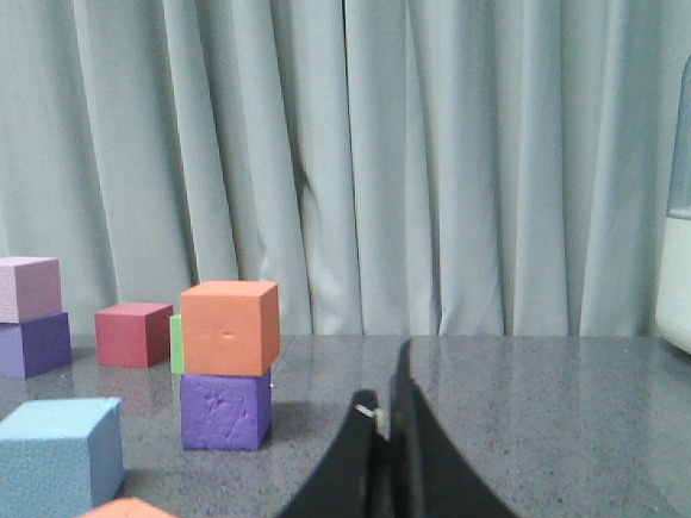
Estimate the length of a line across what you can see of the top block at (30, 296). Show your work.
True span ≈ 6.5 cm
Edges: (30, 257), (30, 319)
Apparent span = 319 - 257 = 62 px
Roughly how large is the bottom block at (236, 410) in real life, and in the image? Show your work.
True span ≈ 6.9 cm
Edges: (182, 412), (271, 409)
Apparent span = sqrt((271 - 182)^2 + (412 - 409)^2) = 89 px
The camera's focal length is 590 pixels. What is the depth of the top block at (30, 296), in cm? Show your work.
Depth = focal length * true span / apparent span = 590 * 6.5 / 62 = 61.9 cm
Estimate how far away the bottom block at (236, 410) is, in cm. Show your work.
Depth = focal length * true span / apparent span = 590 * 6.9 / 89 = 45.7 cm
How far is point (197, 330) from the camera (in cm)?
44.1
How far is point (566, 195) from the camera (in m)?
0.776
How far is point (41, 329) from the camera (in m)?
0.634
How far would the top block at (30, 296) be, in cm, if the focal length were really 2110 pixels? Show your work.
Depth = focal length * true span / apparent span = 2110 * 6.5 / 62 = 221.2 cm
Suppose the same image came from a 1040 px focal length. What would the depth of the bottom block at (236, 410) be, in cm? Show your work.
Depth = focal length * true span / apparent span = 1040 * 6.9 / 89 = 80.6 cm
